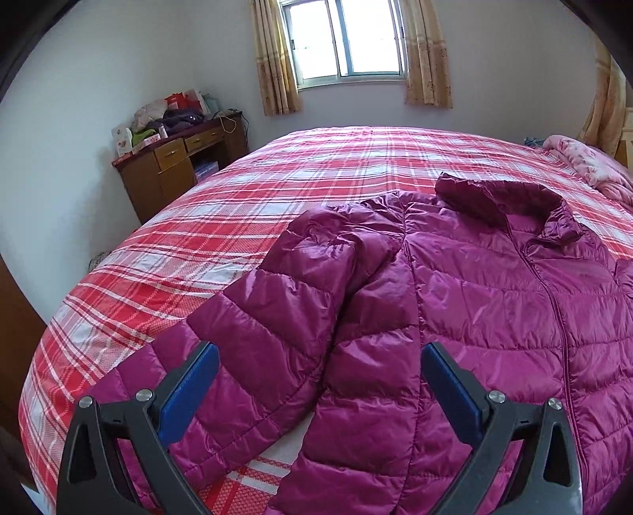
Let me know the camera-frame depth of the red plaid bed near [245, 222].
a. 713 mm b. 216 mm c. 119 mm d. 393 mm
d.
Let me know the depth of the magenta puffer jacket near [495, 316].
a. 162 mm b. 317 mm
a.
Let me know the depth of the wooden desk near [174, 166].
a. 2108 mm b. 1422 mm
b.
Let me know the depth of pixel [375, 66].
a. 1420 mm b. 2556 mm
a.
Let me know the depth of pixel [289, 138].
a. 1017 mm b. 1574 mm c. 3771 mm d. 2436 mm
a.
